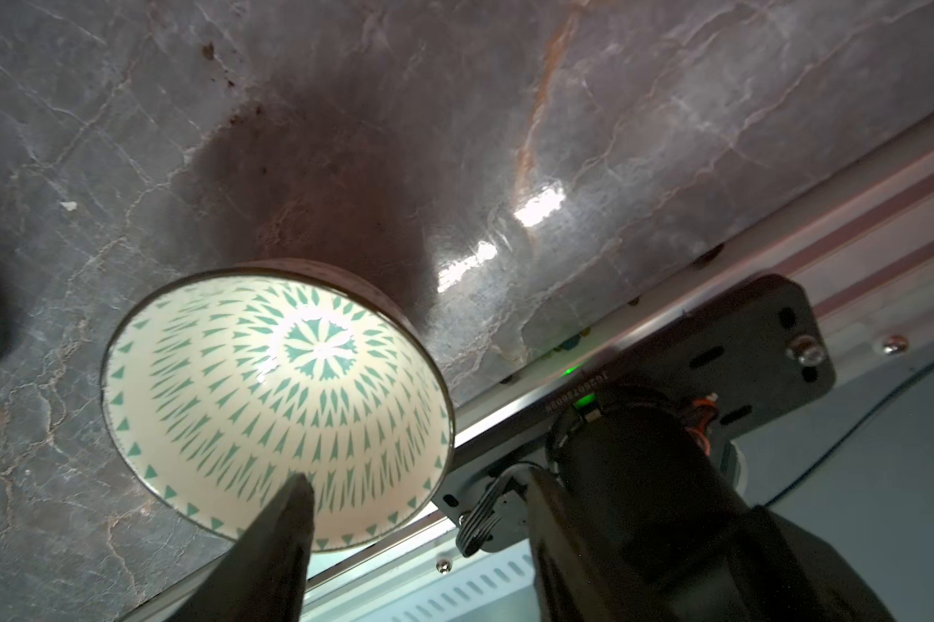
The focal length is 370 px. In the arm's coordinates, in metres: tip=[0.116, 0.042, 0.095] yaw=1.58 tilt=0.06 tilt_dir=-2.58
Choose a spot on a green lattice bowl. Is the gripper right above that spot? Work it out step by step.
Green lattice bowl: pixel (267, 378)
Where the gripper would land: (421, 383)
Offset right in the image ~ -0.073 m
Offset up in the image ~ -0.025 m
Image right, in the arm's axes = (cos(yaw), sin(yaw)) = (cos(1.58), sin(1.58)) = (-0.009, 1.000)
Image up, in the arm's axes = (-sin(yaw), cos(yaw)) = (-1.000, -0.009)
Move = offset right * image right + offset up * image up = -0.073 * (-0.009, 1.000) + (-0.025) * (-1.000, -0.009) = (0.026, -0.073) m
Target = tip + move = (0.116, 0.042) + (0.026, -0.073) = (0.142, -0.031) m
Distance to move = sqrt(0.026**2 + (-0.073)**2) = 0.077 m
Lined up (within 0.02 m)? 0.077 >= 0.02, so no
